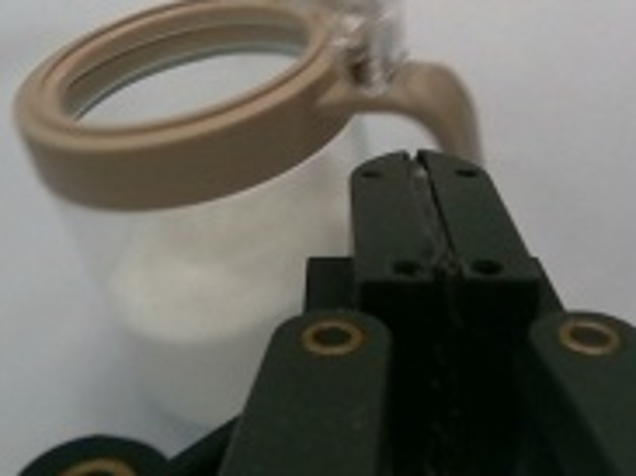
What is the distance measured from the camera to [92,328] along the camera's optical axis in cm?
24.9

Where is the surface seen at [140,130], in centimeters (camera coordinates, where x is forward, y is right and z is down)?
(14.8, -3.4, -2.1)

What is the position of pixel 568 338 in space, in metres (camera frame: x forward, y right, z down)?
(0.072, 0.024, 0.009)

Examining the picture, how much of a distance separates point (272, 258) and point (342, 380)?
10.3cm

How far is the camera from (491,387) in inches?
3.20

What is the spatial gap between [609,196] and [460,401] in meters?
0.19

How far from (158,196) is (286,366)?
0.294 feet

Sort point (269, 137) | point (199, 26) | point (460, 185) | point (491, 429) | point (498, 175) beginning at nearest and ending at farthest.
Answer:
point (491, 429), point (460, 185), point (269, 137), point (199, 26), point (498, 175)

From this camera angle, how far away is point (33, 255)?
0.29 m

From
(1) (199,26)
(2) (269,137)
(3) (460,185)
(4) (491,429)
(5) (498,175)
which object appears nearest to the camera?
(4) (491,429)

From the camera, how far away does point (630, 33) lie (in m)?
0.34

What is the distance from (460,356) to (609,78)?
26.4cm

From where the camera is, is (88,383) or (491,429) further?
(88,383)

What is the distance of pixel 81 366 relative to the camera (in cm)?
23.7

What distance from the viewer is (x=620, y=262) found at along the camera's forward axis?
22.5 cm

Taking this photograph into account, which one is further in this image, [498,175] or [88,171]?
[498,175]

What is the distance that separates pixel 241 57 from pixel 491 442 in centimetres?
14.9

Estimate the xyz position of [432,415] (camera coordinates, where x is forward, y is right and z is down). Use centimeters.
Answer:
(8.4, 1.3, 1.9)

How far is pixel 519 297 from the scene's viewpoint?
0.08m

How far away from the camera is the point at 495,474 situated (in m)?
0.08

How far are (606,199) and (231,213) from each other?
0.15 meters

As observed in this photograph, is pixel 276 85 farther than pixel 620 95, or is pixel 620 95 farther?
pixel 620 95

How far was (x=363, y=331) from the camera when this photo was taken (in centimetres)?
7.4
